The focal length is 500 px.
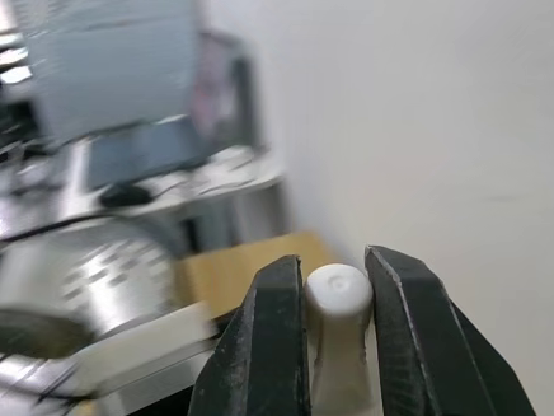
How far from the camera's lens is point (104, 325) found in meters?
0.238

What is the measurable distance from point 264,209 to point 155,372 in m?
0.781

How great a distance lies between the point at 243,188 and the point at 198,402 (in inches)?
33.37

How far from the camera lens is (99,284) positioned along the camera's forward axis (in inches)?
10.13

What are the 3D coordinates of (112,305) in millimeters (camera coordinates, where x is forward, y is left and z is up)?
(243, 80, -48)

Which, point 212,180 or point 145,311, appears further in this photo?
point 212,180

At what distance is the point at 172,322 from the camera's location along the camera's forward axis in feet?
0.693

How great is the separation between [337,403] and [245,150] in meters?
0.911

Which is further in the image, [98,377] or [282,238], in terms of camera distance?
[282,238]

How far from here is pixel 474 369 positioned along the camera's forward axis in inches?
2.51

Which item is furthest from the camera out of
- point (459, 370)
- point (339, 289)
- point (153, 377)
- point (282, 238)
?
point (282, 238)

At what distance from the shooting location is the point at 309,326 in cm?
9.4

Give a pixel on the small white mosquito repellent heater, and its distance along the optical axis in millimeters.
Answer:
(338,330), 92 millimeters

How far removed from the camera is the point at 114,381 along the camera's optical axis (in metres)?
0.201

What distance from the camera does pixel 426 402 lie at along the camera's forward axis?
0.061 meters

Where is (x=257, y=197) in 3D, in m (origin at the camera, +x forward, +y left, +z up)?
(0.956, 0.036, 0.017)

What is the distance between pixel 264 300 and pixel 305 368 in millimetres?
15

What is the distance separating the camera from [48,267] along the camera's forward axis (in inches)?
10.71
